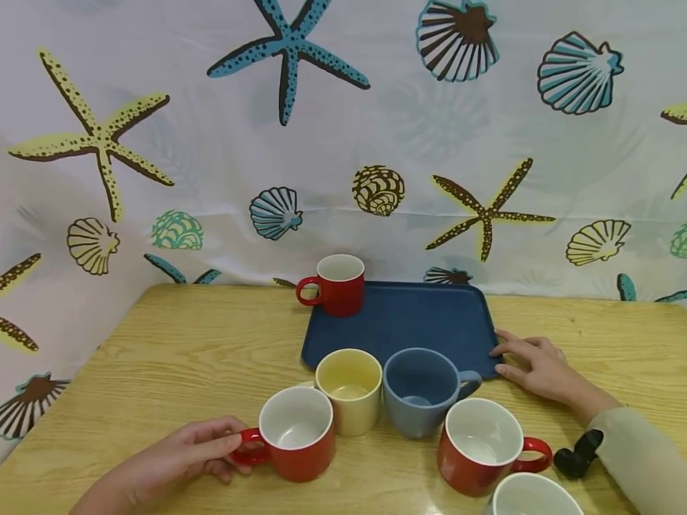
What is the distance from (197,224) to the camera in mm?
655

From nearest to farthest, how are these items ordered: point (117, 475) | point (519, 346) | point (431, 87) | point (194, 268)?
point (117, 475) → point (431, 87) → point (519, 346) → point (194, 268)

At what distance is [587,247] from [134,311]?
31.17 inches

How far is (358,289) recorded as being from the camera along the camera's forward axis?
0.647 metres

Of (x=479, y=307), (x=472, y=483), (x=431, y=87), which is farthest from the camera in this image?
(x=479, y=307)

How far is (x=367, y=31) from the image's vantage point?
442mm

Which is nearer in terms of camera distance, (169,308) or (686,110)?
(686,110)

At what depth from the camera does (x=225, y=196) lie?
2.006 ft

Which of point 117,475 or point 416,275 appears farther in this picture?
point 416,275

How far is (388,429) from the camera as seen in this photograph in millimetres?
488

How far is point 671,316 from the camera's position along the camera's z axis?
0.633m

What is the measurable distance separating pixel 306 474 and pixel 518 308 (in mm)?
443

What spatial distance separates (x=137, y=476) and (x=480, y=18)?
63.7 cm

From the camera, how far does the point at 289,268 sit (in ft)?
2.313

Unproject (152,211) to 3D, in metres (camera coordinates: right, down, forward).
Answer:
(-0.305, -0.081, 0.626)

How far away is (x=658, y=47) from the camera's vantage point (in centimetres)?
41.2

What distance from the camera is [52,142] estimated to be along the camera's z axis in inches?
17.28

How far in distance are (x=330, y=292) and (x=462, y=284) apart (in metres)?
0.251

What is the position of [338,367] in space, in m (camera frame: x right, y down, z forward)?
(-0.005, 0.147, 0.462)

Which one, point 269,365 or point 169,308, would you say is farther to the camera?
point 169,308

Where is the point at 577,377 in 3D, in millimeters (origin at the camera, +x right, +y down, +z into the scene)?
(296, 169, 466)

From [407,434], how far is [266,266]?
0.394 meters

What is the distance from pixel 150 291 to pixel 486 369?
61.9 centimetres
